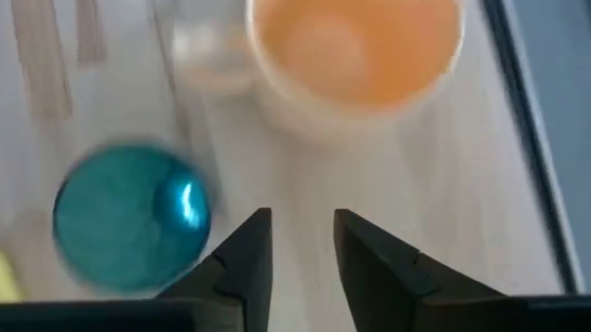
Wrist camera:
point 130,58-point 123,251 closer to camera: point 123,251
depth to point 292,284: 21.5 cm
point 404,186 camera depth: 22.8 cm
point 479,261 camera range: 22.8 cm
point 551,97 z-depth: 126.6 cm
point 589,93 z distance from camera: 128.0 cm
